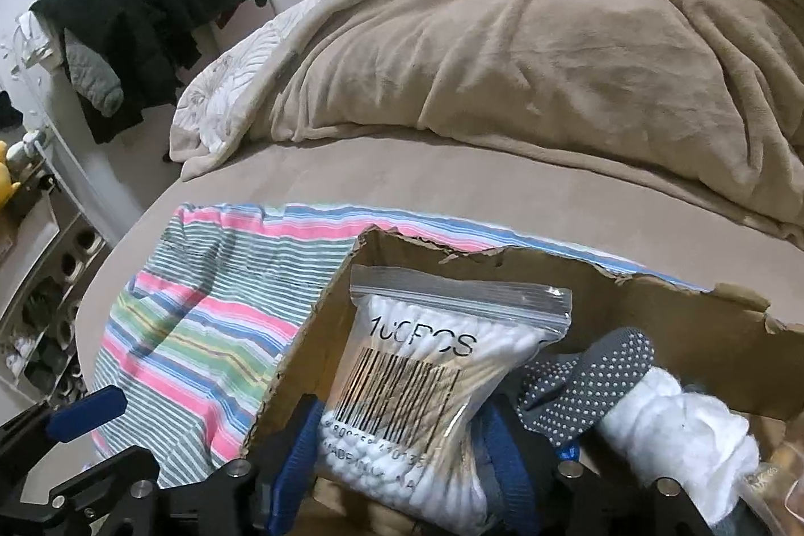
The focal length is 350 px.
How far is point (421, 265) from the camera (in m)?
0.150
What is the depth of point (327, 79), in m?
0.347
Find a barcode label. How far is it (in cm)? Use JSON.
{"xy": [395, 399], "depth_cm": 10.2}
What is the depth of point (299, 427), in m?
0.095
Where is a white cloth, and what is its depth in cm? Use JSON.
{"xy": [669, 433], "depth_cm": 8.1}
